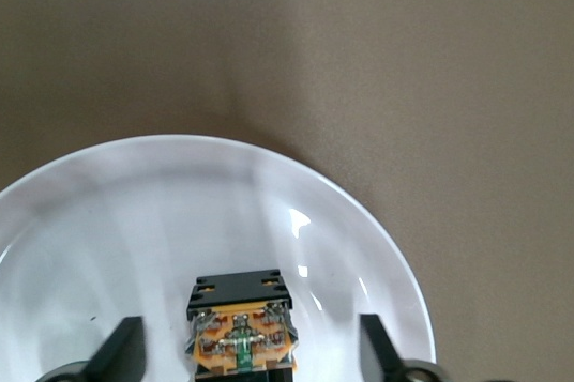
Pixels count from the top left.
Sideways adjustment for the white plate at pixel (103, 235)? Best guess: 5cm to the left.
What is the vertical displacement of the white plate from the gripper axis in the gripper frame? Around 4cm up, I think.
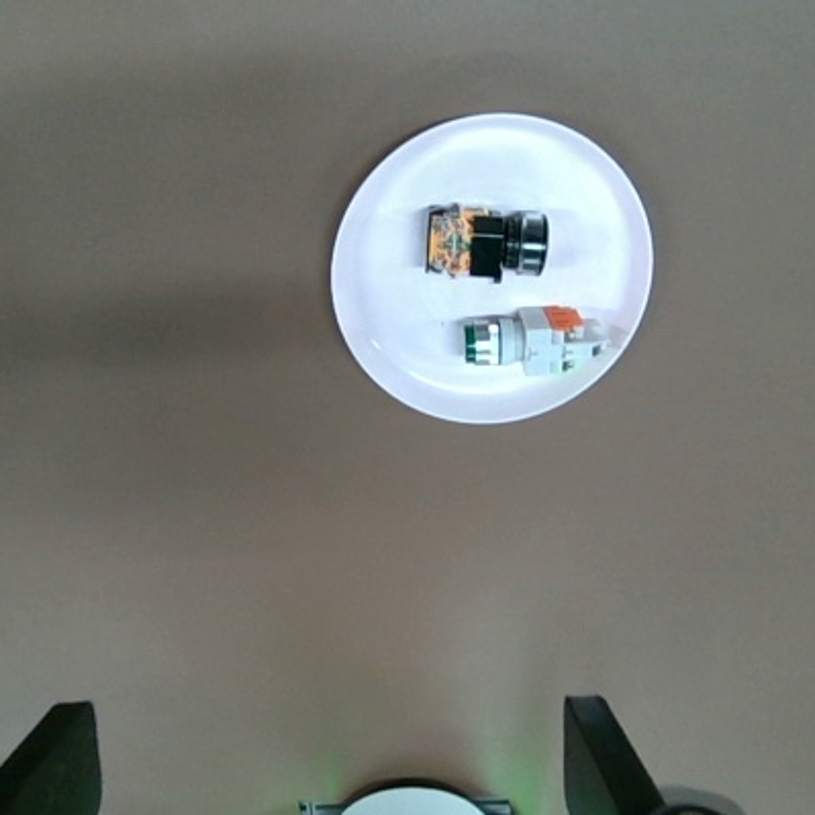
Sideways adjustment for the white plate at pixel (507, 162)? Best guess: 8cm to the right.
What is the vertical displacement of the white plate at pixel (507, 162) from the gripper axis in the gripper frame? Around 17cm up, I think.
